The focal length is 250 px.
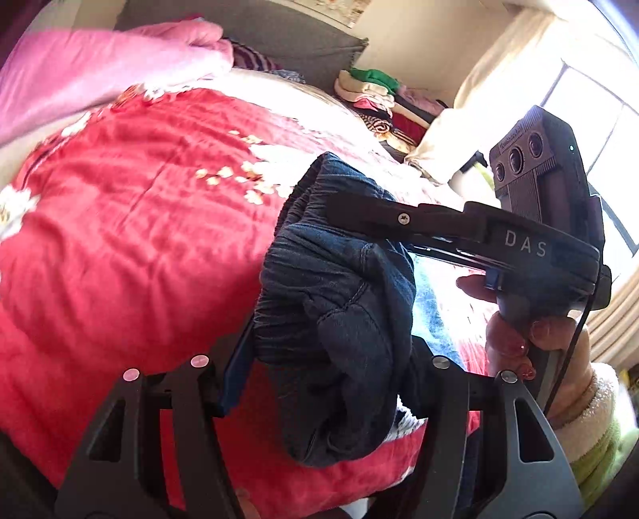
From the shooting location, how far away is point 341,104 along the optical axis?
4.667 ft

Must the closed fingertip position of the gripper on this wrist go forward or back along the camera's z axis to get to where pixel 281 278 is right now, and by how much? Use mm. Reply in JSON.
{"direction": "back", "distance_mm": 37}

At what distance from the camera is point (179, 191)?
0.240 meters

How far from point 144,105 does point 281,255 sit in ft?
1.677

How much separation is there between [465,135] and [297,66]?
1410mm

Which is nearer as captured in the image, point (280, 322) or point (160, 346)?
point (280, 322)

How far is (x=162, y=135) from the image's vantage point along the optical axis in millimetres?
259

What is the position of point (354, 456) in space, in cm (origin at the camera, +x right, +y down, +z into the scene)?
(1.7, 9.6, 8.7)

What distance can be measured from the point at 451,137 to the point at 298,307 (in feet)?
6.466

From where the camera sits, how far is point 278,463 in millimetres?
120

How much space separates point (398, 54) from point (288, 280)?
245.5 centimetres

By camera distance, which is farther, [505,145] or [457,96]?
[457,96]

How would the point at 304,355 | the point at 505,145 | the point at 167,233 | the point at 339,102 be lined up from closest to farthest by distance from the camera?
the point at 304,355 → the point at 505,145 → the point at 167,233 → the point at 339,102

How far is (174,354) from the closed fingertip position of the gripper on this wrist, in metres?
0.103

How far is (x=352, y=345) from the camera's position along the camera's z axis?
0.080 meters

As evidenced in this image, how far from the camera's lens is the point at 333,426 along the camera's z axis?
93 mm

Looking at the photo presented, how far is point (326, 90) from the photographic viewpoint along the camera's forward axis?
1740 mm

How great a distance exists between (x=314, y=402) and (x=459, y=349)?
27.4 cm

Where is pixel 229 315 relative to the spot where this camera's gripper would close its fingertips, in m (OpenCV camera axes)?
(-0.068, 0.011, 0.046)

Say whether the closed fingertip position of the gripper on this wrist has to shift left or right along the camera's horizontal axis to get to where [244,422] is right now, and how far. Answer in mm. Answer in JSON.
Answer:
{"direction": "left", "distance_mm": 49}

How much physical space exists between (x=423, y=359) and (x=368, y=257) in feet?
0.145

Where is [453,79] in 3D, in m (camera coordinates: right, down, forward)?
(1.274, -1.662, 1.619)

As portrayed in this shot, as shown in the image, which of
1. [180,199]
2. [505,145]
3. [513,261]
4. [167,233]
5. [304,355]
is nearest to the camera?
[513,261]

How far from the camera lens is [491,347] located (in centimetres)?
12.6

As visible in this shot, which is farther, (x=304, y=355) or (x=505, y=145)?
(x=505, y=145)

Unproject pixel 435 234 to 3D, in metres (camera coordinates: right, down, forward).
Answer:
(0.043, -0.008, 0.083)

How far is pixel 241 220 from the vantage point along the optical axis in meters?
0.254
